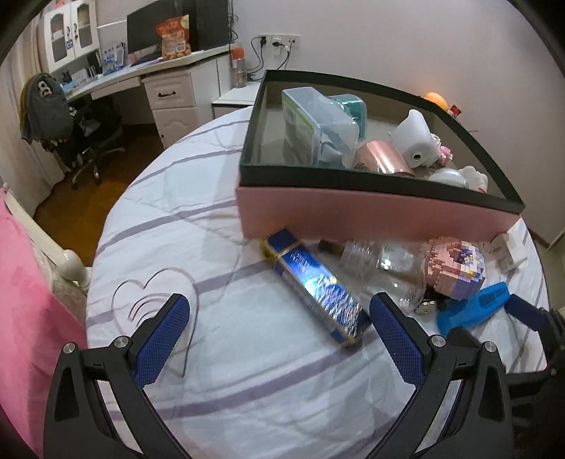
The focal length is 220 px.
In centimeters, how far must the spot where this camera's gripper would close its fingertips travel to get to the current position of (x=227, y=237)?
4.8

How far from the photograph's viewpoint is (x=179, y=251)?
0.135 metres

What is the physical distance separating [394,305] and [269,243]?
0.255 ft

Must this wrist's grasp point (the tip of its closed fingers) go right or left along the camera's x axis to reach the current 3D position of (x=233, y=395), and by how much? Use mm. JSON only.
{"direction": "left", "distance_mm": 22}

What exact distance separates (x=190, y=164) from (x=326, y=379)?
0.201 m

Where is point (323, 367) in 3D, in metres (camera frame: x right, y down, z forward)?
(0.025, 0.072, 0.098)

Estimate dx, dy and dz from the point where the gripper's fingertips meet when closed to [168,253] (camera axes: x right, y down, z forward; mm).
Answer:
(-73, -21, 3)

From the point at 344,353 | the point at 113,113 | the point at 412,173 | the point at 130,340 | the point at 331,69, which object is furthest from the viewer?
the point at 113,113

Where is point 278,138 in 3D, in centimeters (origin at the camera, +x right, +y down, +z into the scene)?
(0.2, -9.9, 21.5)

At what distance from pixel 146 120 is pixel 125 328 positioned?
2.192 meters

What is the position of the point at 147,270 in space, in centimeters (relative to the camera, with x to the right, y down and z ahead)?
(-8.7, 2.5, 12.5)

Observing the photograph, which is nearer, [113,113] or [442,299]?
[442,299]

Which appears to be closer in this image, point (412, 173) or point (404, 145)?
point (412, 173)

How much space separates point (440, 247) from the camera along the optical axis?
12.4cm

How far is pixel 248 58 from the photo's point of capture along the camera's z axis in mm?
1015

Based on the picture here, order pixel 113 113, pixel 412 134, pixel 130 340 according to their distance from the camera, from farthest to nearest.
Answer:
pixel 113 113 → pixel 412 134 → pixel 130 340

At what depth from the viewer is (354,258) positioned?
0.417ft

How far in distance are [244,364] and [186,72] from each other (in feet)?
3.445

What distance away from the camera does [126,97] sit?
54.26 inches

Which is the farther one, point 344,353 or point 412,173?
point 412,173

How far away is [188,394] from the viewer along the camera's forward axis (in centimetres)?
8.4

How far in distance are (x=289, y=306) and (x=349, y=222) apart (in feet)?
0.210

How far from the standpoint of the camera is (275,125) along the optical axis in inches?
9.24

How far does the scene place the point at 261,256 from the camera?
13.8cm

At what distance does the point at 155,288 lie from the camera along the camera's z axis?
11.8cm

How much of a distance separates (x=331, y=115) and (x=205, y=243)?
0.125m

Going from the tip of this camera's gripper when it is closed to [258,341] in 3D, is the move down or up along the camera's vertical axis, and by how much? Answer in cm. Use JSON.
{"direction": "down", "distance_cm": 2.4}
